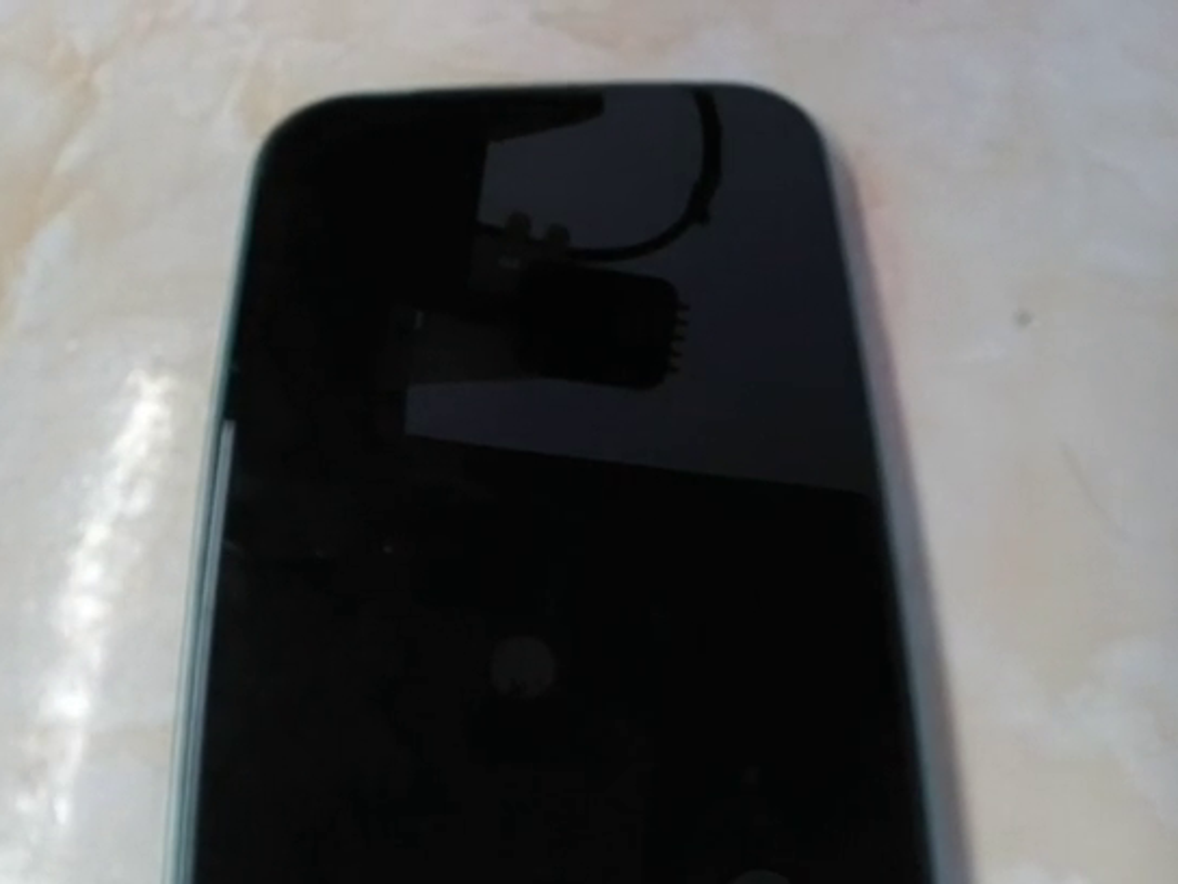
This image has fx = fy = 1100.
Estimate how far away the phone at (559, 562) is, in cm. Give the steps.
Real span ≈ 6.8 cm
Opposite edges: (208, 562), (888, 562)
Apparent span = 888 - 208 = 680 px
Depth = focal length · real span / apparent span = 1100 · 6.8 / 680 = 11.0 cm
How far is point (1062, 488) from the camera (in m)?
0.12
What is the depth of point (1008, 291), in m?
0.13
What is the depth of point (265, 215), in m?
0.13
